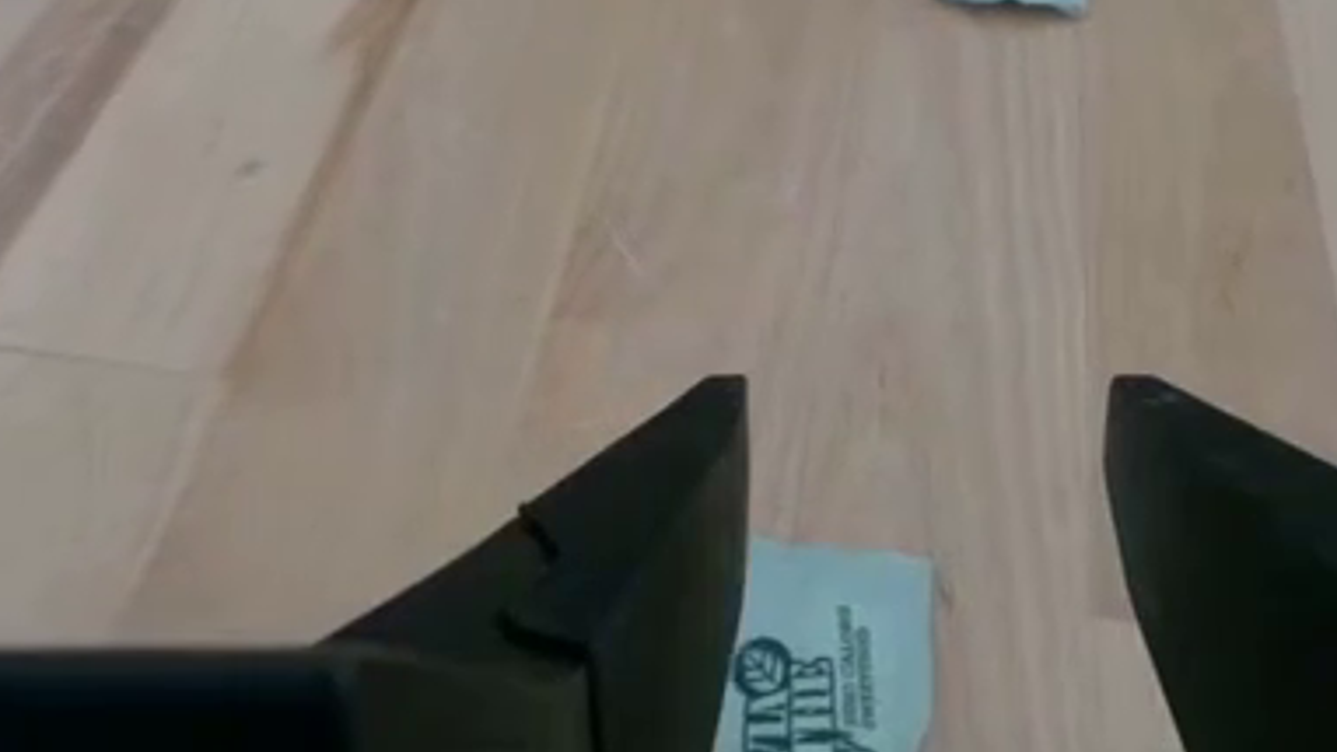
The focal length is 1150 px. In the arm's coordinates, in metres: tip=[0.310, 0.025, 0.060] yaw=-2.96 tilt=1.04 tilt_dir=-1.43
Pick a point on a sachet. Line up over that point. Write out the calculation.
Sachet: at (827, 729)
Where the gripper would land: (844, 676)
Error right in the picture ≈ -0.002 m
Error up in the picture ≈ -0.008 m
Picture right, in the arm's axes = (cos(yaw), sin(yaw)) = (cos(-2.96), sin(-2.96)) = (-0.984, -0.181)
Picture up, in the arm's axes = (-sin(yaw), cos(yaw)) = (0.181, -0.984)
Move = error right · picture right + error up · picture up = -0.002 · (-0.984, -0.181) + (-0.008) · (0.181, -0.984) = (0.001, 0.008) m
New position = tip + move = (0.310, 0.025) + (0.001, 0.008) = (0.311, 0.033) m
Distance to move = √(0.001² + 0.008²) = 0.008 m
Lined up to begin with (within 0.02 m)? 0.008 < 0.02, so yes
